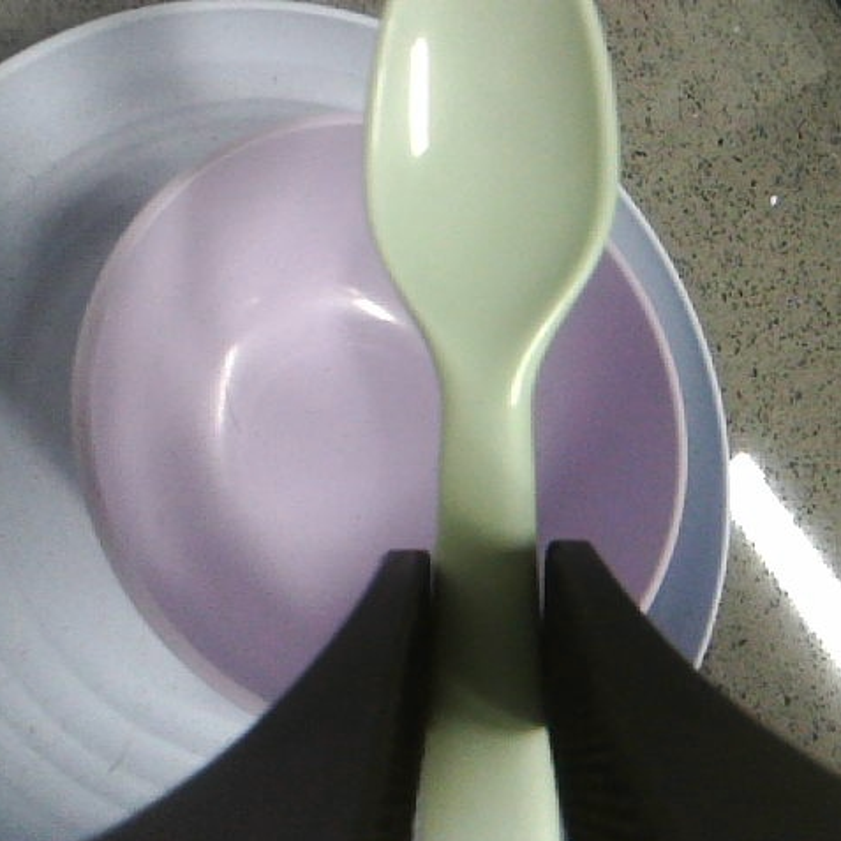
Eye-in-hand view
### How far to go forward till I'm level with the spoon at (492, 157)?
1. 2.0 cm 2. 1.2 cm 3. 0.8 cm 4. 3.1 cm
4

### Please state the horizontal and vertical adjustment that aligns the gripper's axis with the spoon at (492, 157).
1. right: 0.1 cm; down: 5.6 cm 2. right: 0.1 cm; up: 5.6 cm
2

